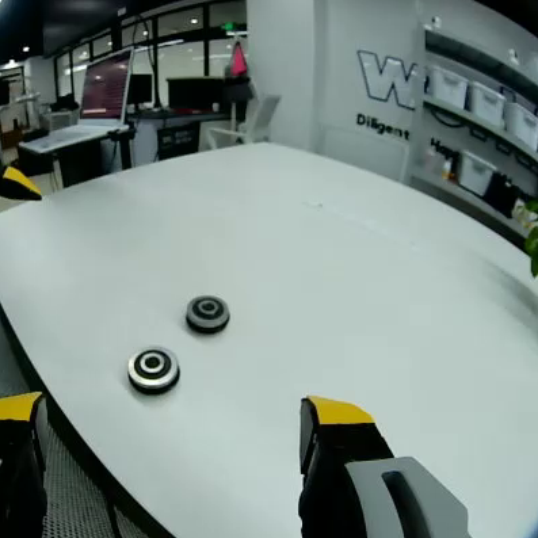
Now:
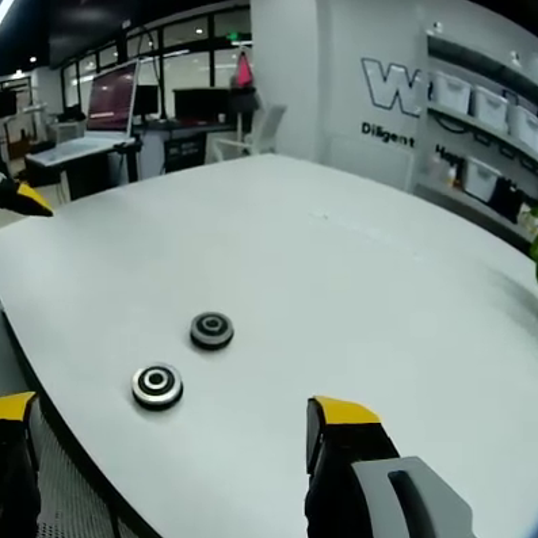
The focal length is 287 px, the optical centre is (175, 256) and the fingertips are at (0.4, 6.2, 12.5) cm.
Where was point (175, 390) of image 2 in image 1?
[172, 374]
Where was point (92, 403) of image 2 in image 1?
[88, 389]
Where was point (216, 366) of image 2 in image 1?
[212, 350]
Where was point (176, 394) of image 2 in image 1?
[172, 378]
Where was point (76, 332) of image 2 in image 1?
[70, 318]
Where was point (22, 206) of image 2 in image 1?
[9, 191]
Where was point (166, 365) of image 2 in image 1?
[162, 348]
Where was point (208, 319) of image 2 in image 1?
[204, 302]
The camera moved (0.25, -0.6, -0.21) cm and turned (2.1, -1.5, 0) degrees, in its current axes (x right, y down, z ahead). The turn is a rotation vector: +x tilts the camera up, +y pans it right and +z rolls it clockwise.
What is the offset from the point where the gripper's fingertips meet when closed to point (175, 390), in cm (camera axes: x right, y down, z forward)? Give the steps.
Match in image 1: (172, 374)
Lens distortion: small
With the camera's turn undone = (172, 374) rotated by (-2.1, 1.5, 0) degrees = (180, 387)
Disparity in x = 180 - 175 = 5 px, too small to triangulate
Estimated depth ≈ 21.3 cm
Right of the camera ≈ 0.0 cm
Down from the camera ≈ 10.8 cm
From the fingertips = (right, down, depth) - fingertips = (0.0, 10.8, 21.3) - (0.4, 6.2, 12.5) = (-0.4, 4.6, 8.8) cm
If I closed now, would that point be between the fingertips? no
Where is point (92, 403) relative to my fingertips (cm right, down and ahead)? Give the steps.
Match in image 1: (88, 389)
Lens distortion: too large to triangulate
Estimated depth ≈ 21.8 cm
Right of the camera ≈ -7.1 cm
Down from the camera ≈ 12.7 cm
From the fingertips = (right, down, depth) - fingertips = (-7.1, 12.7, 21.8) - (0.4, 6.2, 12.5) = (-7.5, 6.5, 9.3) cm
If I closed now, would that point be between the fingertips? no
